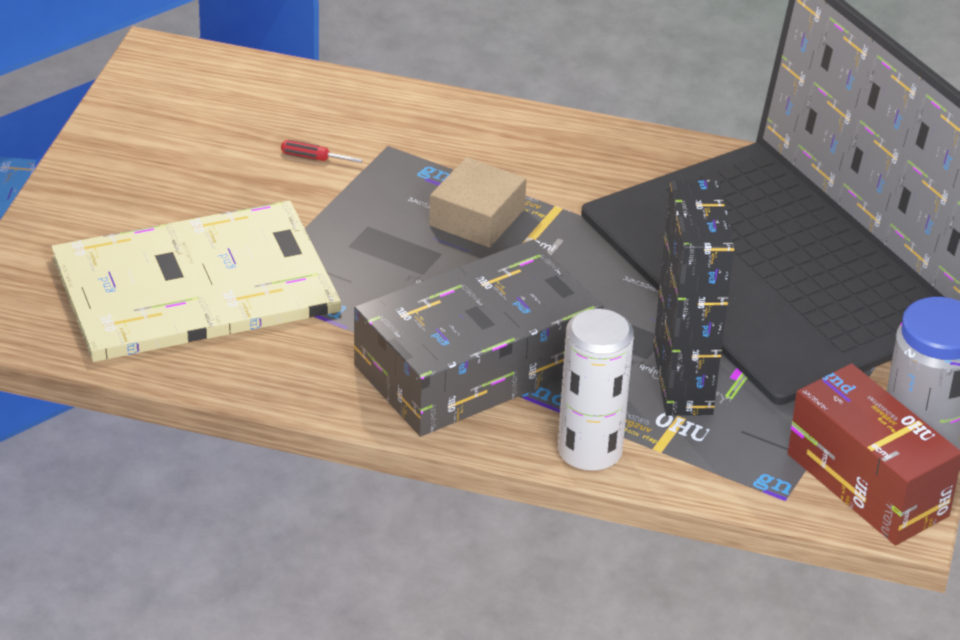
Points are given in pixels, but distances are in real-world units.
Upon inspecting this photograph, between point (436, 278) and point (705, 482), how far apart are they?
288 millimetres

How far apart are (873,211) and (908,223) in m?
0.047

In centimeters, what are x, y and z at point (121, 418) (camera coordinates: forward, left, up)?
(343.4, 46.8, -12.9)

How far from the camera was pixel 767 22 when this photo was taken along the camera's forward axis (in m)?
4.206

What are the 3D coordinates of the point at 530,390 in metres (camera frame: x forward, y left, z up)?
(2.208, -0.042, -0.059)

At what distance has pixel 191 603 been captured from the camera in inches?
125.40

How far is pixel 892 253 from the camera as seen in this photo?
7.687 ft

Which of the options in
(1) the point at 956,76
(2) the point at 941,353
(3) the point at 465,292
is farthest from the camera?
(1) the point at 956,76

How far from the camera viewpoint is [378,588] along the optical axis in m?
3.216

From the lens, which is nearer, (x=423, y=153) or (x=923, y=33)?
(x=423, y=153)

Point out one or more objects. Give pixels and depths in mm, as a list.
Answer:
- screwdriver (311,151): 2440 mm
- box (874,454): 2061 mm

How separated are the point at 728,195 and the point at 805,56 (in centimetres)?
14.4

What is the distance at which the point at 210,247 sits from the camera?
2325mm

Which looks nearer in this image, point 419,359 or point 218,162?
point 419,359

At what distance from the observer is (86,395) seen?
220.5 cm

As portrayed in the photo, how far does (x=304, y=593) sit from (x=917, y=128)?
121.0 cm

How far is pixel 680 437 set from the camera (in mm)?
2173

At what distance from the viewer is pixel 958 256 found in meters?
2.267
